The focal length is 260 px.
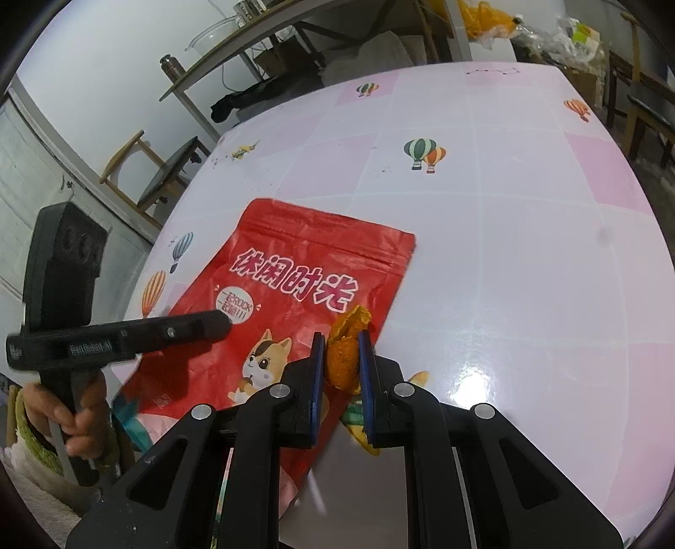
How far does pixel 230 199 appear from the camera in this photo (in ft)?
0.957

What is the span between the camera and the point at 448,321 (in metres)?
0.125

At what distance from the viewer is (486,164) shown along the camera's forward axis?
0.541 ft

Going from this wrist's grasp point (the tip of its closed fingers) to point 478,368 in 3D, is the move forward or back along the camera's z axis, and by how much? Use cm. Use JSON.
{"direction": "back", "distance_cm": 2.3}

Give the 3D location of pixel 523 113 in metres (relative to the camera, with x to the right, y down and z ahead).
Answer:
(0.182, -0.167, 0.175)

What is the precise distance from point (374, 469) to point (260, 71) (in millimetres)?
1786

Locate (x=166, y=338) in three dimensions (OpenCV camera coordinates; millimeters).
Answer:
(-100, 34, 118)

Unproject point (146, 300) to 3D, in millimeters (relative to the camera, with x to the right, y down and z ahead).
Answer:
(-263, 29, 271)

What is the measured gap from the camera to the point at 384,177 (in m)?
0.198

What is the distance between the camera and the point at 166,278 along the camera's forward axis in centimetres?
27.0

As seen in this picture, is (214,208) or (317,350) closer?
(317,350)

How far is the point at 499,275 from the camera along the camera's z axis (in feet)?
0.409

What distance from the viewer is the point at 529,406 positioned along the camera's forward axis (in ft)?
0.282

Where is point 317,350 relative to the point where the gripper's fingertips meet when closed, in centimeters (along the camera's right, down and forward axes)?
(-1.1, -0.8, -3.0)

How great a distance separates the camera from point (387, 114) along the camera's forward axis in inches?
9.89

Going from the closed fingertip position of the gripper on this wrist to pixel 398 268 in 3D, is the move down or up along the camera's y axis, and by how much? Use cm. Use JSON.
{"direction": "up", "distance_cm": 4.2}

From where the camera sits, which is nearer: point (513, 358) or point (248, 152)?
point (513, 358)

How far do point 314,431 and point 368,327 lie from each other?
7.9 cm

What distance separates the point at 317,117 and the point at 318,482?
404mm

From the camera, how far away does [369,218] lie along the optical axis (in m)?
0.182

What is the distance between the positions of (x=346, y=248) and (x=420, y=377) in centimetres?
8.8

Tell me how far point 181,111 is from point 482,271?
1797mm

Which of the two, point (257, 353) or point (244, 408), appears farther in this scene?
point (257, 353)

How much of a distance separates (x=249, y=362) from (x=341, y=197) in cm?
14.3

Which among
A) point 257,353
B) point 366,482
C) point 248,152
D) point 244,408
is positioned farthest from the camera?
point 248,152

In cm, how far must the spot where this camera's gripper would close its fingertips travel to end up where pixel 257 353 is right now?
5.3

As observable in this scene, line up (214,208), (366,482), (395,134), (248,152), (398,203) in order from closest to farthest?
1. (366,482)
2. (398,203)
3. (395,134)
4. (214,208)
5. (248,152)
